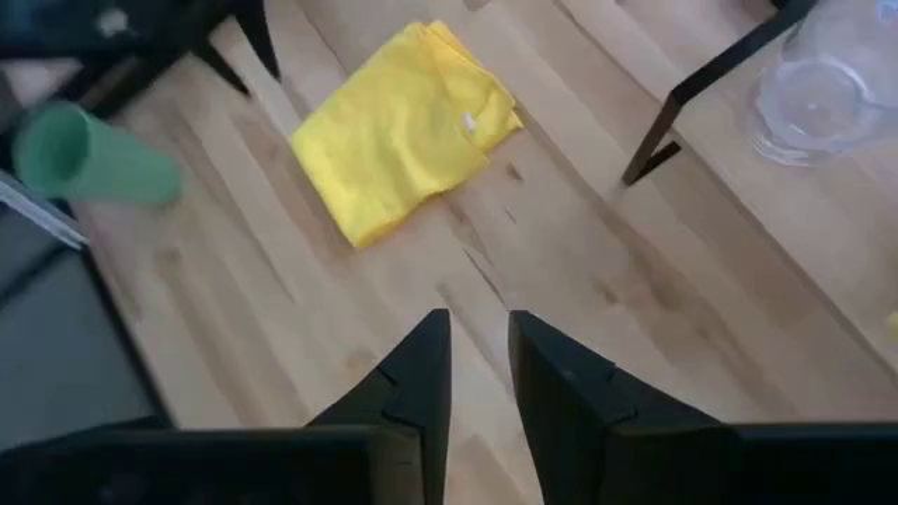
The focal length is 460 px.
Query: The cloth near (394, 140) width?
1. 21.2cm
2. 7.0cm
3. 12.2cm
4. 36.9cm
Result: 1
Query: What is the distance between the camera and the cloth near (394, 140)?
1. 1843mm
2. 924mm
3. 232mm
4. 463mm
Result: 4
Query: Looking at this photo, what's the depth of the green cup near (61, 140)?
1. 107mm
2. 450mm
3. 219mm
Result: 2
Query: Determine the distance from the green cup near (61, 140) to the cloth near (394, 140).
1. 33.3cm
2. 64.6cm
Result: 1
